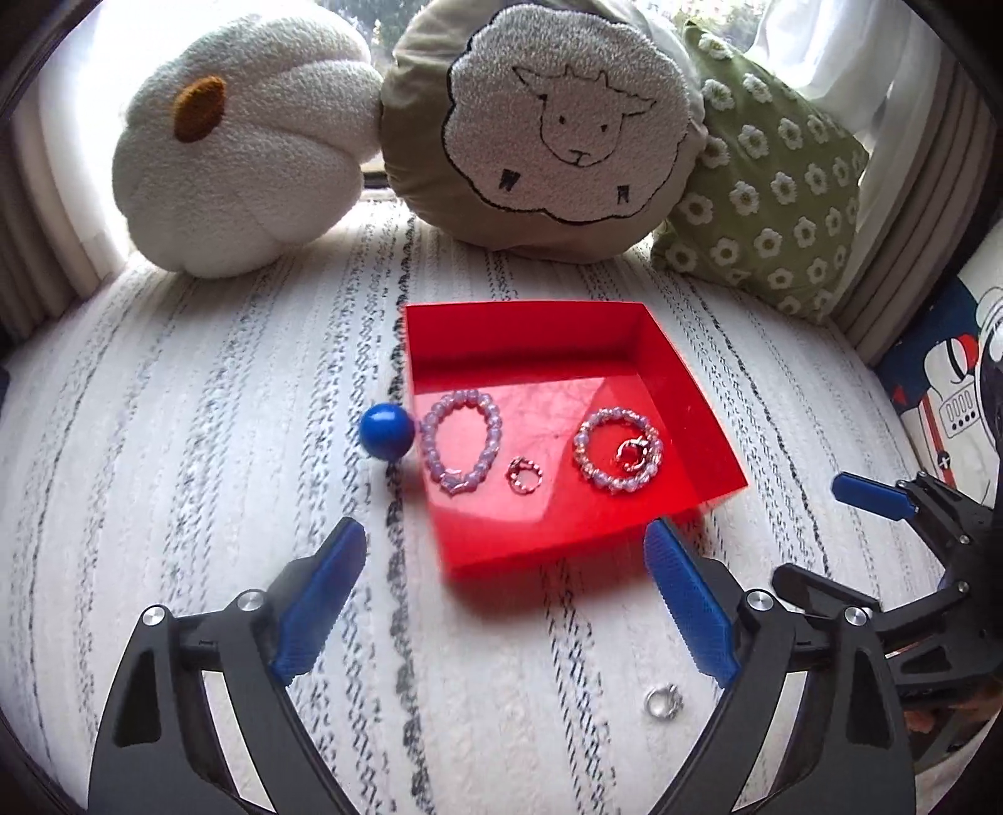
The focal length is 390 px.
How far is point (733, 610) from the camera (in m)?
0.067
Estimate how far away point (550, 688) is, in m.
0.177
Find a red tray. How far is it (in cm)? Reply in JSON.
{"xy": [533, 339], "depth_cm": 30.2}
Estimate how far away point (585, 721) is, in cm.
16.6
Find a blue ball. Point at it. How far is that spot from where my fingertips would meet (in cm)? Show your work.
Where the fingertips would meet: at (499, 517), depth ≈ 13.1 cm
Blue ball: at (387, 433), depth ≈ 20.7 cm
Ahead = object depth − fingertip depth = 20.7 − 13.1 = 7.6 cm
Right of the fingertips ≈ -6.2 cm
Down from the fingertips ≈ -2.6 cm
Distance = √(ahead² + right² + down²) = √(7.6² + (-6.2)² + (-2.6)²) = 10.1 cm
